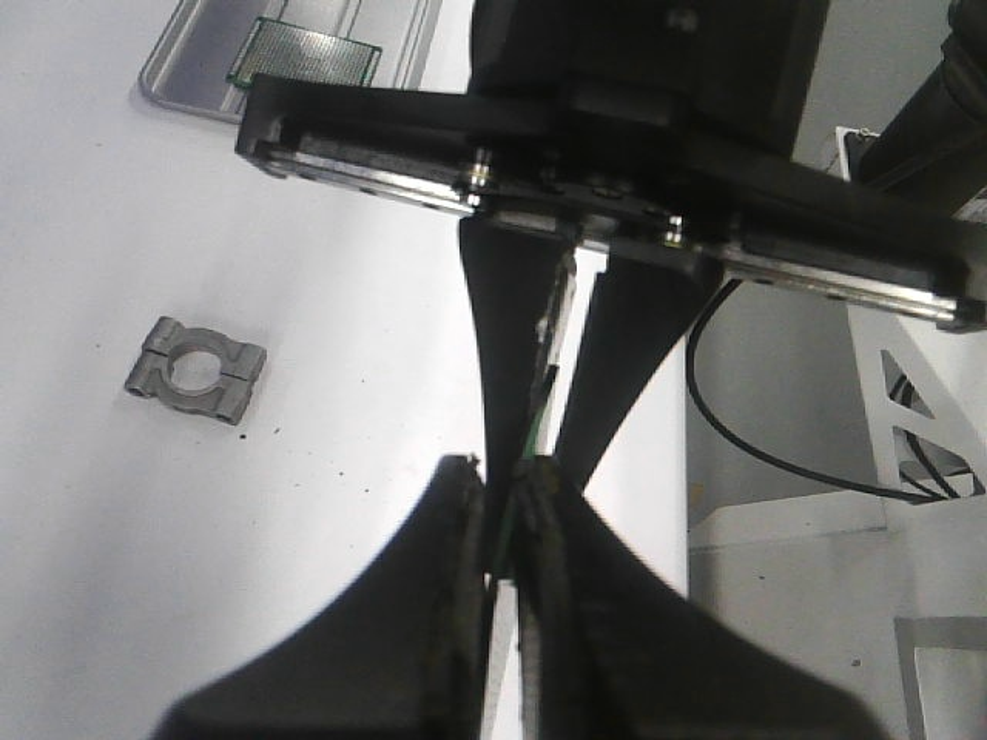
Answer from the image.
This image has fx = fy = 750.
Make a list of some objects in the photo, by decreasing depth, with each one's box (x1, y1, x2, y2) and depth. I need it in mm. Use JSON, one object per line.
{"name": "gray metal tray", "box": [139, 0, 441, 122], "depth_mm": 450}
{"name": "gray metal clamp", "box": [125, 316, 267, 426], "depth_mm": 347}

